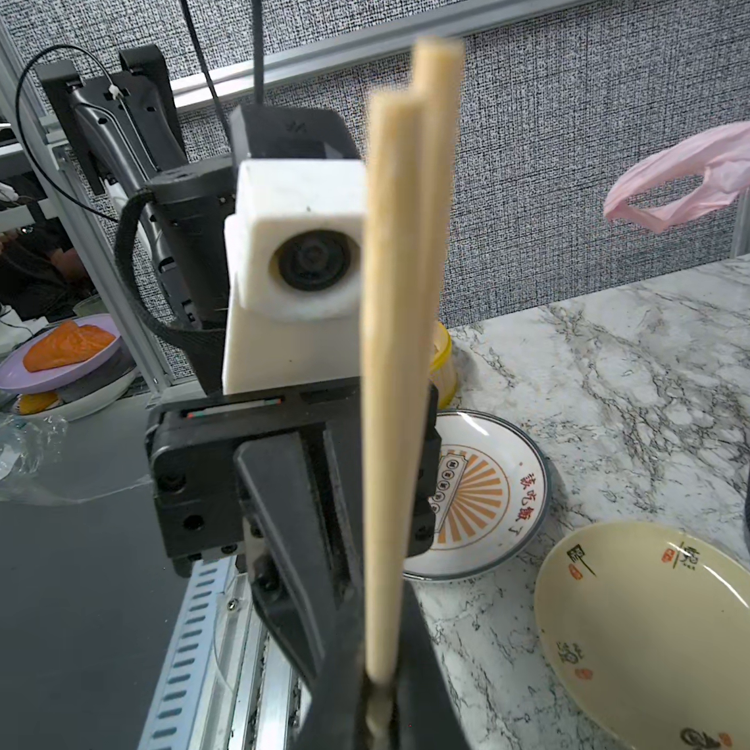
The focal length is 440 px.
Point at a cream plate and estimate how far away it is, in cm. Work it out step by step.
Position in the image: (675, 651)
Edge pixels: (613, 733), (739, 564)
Apparent size = √((739 - 613)² + (733 - 564)²) = 211 px
True size ≈ 14.3 cm
Distance = focal length · true size / apparent size = 440 · 14.3 / 211 = 29.8 cm
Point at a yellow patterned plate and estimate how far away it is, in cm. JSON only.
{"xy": [487, 500], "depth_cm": 41.7}
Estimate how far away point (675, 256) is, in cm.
78.0
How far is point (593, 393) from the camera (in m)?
0.521
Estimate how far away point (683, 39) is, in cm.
62.3
